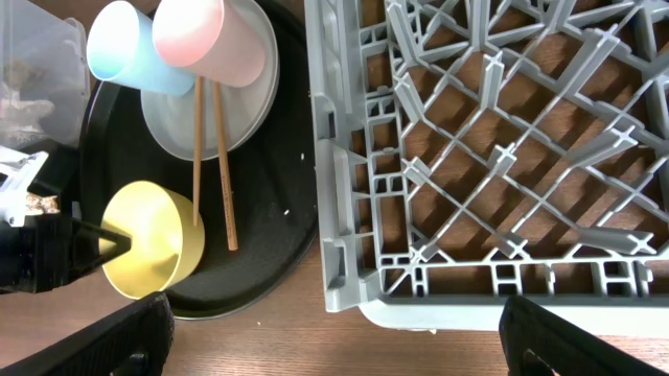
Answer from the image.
If I flick the blue cup near [121, 43] sideways toward whichever left-or-right border of the image is farthest, does it go left or right?
Answer: Right
If the gripper's lateral error is its position minus the blue cup near [121, 43]'s, with rightward positive in the camera view, is that error negative or positive?
Answer: Positive
